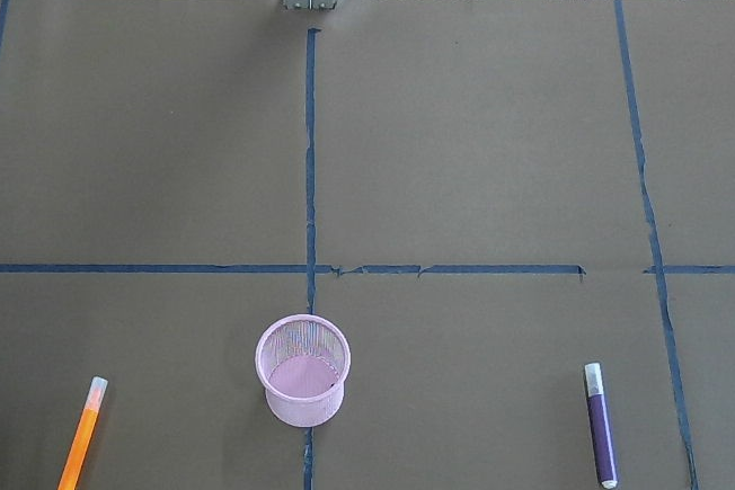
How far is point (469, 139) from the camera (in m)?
0.964
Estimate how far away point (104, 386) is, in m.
0.844
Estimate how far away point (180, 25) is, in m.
1.025
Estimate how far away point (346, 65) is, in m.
1.003
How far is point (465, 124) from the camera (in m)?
0.973
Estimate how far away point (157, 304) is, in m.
0.888
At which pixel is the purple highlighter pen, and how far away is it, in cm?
(602, 437), 82.4 cm
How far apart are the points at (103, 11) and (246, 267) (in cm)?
42.3
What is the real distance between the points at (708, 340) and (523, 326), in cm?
20.3
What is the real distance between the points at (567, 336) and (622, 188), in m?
0.211
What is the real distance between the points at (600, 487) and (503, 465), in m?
0.102
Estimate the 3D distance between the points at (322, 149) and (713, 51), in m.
0.528
